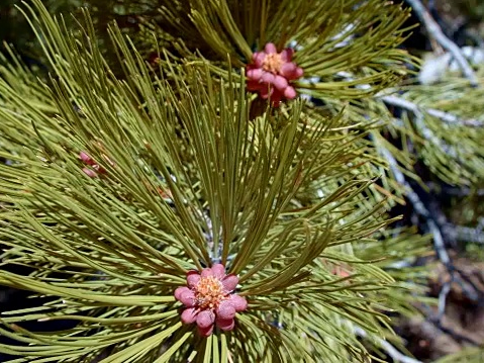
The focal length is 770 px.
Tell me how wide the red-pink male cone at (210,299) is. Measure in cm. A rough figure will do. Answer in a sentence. A gripper closing on the red-pink male cone at (210,299) needs an opening of about 3 centimetres.
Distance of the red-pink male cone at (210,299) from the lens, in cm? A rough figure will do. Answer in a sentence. Measured from the camera, the red-pink male cone at (210,299) is 39 centimetres away.
